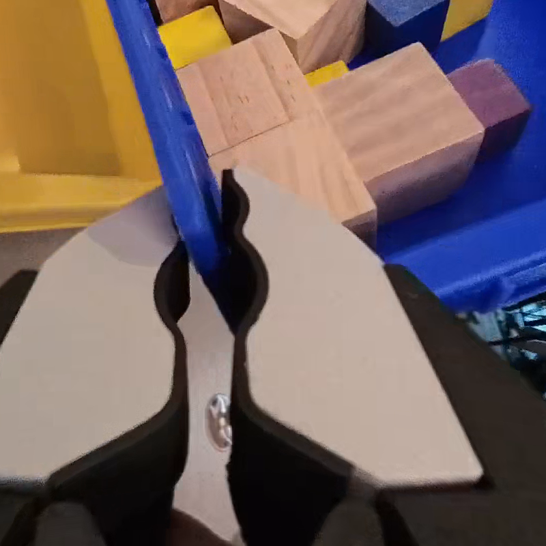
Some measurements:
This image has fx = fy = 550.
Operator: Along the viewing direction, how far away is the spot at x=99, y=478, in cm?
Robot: It's 6.6 centimeters away.
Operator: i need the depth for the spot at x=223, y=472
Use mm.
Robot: Roughly 353 millimeters.
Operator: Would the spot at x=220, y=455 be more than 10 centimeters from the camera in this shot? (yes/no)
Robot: Yes
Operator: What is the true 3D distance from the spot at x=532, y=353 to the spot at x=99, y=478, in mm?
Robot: Roughly 5618 millimeters in a straight line.
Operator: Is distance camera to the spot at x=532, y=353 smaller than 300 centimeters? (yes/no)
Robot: No
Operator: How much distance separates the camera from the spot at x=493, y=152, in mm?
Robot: Maybe 200 millimeters.
